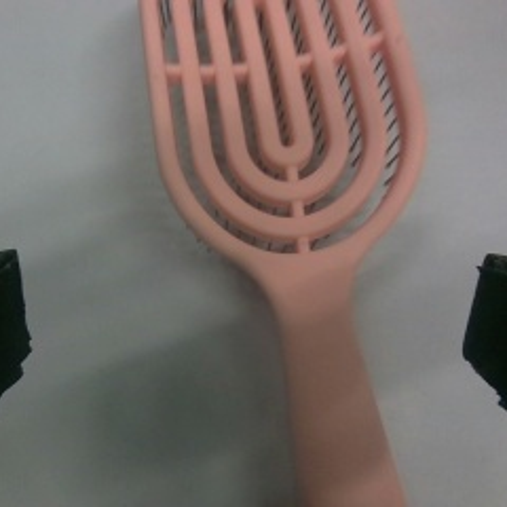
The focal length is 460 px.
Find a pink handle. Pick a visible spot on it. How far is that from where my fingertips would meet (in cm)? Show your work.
Where the fingertips would meet: at (241, 284), depth ≈ 11.4 cm
Pink handle: at (347, 476), depth ≈ 10.7 cm
Ahead = object depth - fingertip depth = 10.7 - 11.4 = -0.7 cm
Right of the fingertips ≈ 2.4 cm
Down from the fingertips ≈ 4.5 cm
Distance = √(ahead² + right² + down²) = √((-0.7)² + 2.4² + 4.5²) = 5.1 cm
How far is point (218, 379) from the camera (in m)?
0.142
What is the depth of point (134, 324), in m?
0.148
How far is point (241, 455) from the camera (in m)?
0.136
